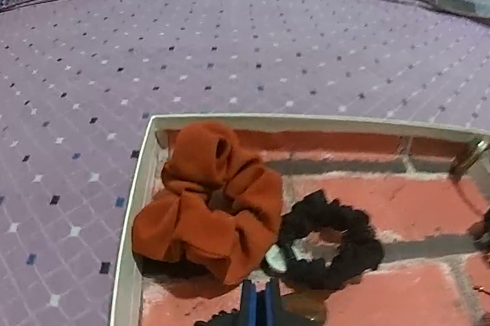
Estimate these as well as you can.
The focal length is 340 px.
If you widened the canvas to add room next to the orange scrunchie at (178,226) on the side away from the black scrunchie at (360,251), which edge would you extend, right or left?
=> left
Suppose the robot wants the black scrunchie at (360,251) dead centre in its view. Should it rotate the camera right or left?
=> right
